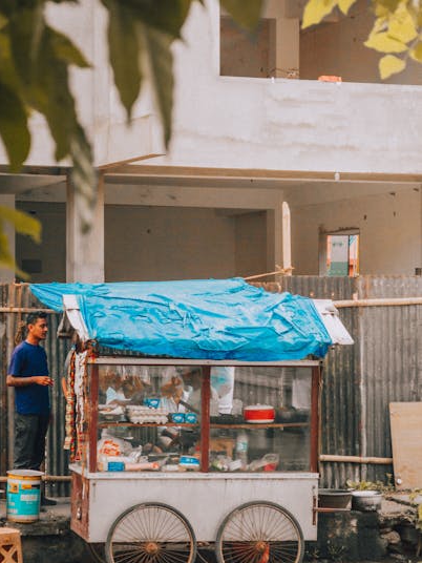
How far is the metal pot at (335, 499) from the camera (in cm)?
1209.4
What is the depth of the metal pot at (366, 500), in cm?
1237.5
